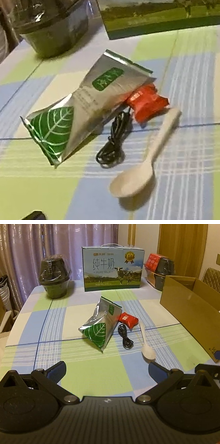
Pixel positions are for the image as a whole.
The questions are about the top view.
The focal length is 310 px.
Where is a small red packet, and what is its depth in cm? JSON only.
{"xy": [147, 102], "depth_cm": 38.5}
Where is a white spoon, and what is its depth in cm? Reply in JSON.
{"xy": [135, 181], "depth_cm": 31.1}
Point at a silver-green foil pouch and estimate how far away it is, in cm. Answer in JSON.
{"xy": [83, 112], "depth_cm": 38.4}
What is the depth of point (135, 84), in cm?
42.7
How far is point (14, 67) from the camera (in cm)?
64.8
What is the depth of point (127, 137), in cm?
37.6
